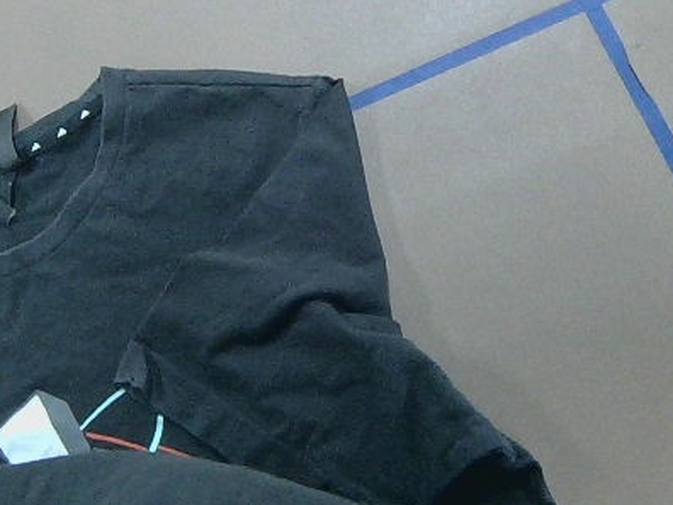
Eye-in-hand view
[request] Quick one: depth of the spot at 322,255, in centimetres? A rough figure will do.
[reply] About 45 cm
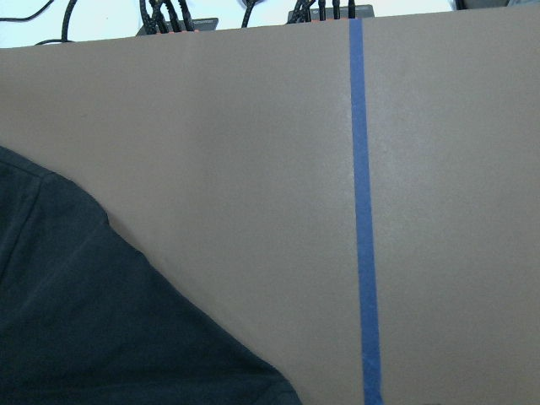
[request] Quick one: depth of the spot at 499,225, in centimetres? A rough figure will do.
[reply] About 22 cm
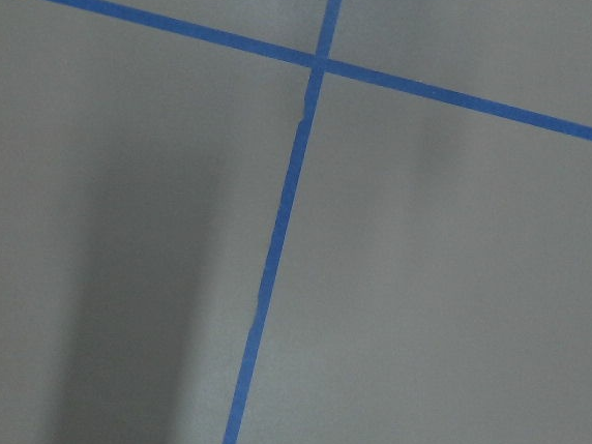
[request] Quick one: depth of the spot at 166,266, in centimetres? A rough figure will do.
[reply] About 35 cm
